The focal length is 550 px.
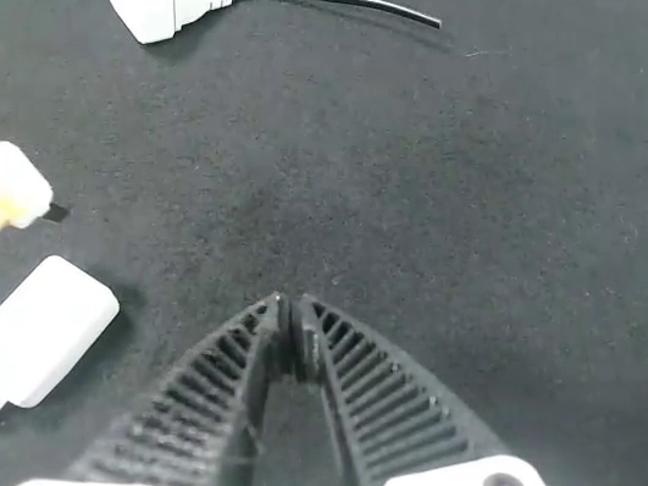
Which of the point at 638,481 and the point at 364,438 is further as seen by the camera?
the point at 638,481

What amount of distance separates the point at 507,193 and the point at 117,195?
17.2cm

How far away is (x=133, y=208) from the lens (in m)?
0.245

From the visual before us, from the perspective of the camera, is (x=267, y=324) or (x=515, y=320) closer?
(x=267, y=324)

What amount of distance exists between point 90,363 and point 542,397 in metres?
0.164

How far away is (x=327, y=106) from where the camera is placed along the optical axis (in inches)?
10.74

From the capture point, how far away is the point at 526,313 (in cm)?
21.3

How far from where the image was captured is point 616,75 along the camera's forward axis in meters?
0.277

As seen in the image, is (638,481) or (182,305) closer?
(638,481)

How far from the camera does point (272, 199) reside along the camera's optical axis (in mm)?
244

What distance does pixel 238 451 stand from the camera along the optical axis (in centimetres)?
9.3

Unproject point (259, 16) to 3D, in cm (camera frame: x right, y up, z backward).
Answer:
(-3.6, 12.7, -31.2)

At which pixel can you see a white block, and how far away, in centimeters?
(37,327), 20.1 centimeters

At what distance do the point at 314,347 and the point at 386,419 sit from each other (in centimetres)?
2.8

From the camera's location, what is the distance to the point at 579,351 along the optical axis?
0.672 ft

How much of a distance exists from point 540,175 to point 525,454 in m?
0.121

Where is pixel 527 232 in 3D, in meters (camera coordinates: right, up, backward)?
(0.086, 0.004, -0.232)

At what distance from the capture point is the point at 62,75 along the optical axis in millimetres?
292
